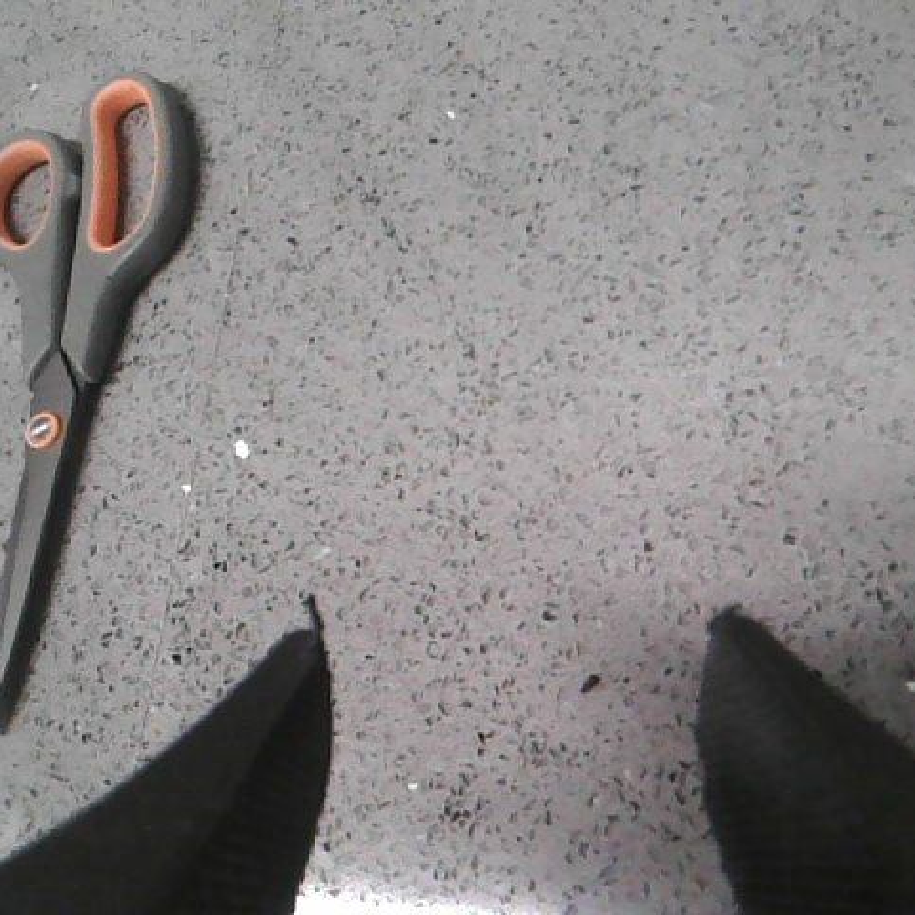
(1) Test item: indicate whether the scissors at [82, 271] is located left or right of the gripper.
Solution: Easy: left.
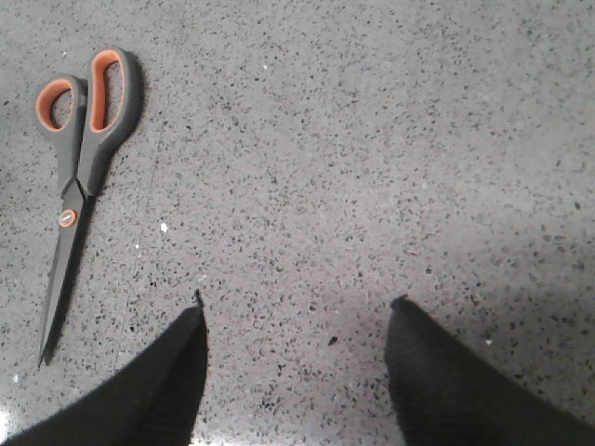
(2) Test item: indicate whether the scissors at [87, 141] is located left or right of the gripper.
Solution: Easy: left.
